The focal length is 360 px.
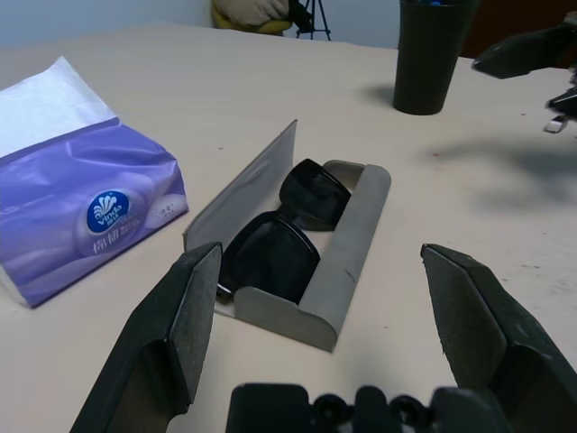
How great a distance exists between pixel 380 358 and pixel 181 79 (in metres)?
0.514

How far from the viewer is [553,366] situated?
0.220 feet

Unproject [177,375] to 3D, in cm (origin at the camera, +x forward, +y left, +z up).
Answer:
(7.7, 2.4, -3.5)

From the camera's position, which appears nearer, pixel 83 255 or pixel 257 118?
pixel 83 255

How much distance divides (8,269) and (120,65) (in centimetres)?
56.2

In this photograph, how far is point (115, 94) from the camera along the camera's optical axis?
0.498 m

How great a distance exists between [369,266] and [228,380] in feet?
0.345

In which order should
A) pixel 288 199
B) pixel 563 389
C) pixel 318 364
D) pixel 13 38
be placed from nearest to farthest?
pixel 563 389 → pixel 318 364 → pixel 288 199 → pixel 13 38

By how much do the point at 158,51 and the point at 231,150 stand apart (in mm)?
495

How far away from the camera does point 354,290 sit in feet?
0.633

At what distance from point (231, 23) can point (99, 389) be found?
1.729m

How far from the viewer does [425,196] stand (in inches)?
10.89

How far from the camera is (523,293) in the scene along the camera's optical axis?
0.196m

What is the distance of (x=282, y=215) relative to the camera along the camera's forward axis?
226 millimetres

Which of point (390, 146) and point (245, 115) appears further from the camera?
point (245, 115)

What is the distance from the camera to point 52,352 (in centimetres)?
17.4

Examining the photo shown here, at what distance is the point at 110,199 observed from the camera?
0.207m

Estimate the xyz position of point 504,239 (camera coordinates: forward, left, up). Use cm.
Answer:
(23.3, -14.4, -1.4)

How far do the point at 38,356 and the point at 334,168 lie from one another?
0.715 ft

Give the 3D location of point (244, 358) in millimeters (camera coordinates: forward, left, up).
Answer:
(170, 21, -68)

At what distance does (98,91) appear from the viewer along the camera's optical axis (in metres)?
0.507

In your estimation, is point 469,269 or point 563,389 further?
point 469,269

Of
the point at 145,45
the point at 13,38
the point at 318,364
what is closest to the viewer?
the point at 318,364
